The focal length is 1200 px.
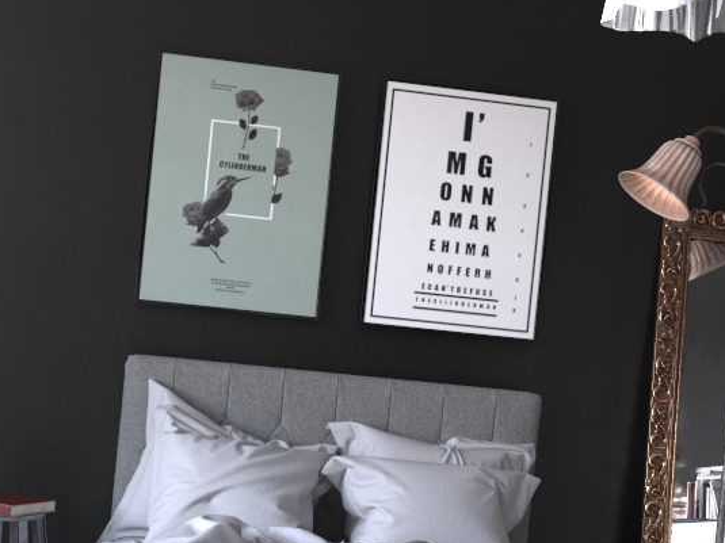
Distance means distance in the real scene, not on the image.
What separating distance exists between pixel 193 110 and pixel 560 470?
2.26 m

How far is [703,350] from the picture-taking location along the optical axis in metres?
5.39

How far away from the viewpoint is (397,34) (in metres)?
5.37

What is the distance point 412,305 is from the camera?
525 cm

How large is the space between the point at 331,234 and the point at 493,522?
1.47 meters

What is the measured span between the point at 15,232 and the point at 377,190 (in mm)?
1555

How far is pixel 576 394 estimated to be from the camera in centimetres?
538

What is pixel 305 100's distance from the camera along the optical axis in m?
5.24

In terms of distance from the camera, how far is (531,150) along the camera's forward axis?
17.6 ft

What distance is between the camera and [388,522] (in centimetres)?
445

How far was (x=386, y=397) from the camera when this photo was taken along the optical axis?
201 inches

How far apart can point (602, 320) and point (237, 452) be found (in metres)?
1.84

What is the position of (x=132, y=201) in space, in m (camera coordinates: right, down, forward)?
(-0.99, -0.30, 5.16)

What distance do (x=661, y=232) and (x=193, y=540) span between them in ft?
9.38

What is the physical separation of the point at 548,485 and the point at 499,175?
1.39 meters

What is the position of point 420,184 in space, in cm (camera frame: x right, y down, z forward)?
(25, -37, 529)

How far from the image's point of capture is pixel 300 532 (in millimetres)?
3977

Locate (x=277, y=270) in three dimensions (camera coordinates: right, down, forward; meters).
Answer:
(-0.37, 0.00, 5.18)
